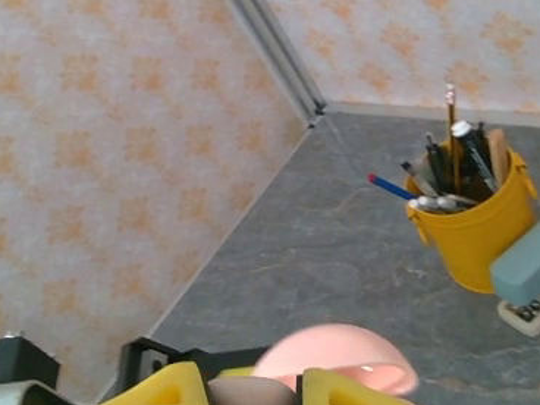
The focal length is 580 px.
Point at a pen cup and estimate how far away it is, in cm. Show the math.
Pixel: (468, 238)
Edge pixels: (441, 254), (532, 203)
Apparent size = sqrt((532 - 441)^2 + (254 - 203)^2) = 104 px
Physical size: about 8.8 cm
Depth = focal length * physical size / apparent size = 580 * 8.8 / 104 = 49.1 cm
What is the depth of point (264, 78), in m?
0.899
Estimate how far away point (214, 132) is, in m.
0.853
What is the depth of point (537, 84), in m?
0.644
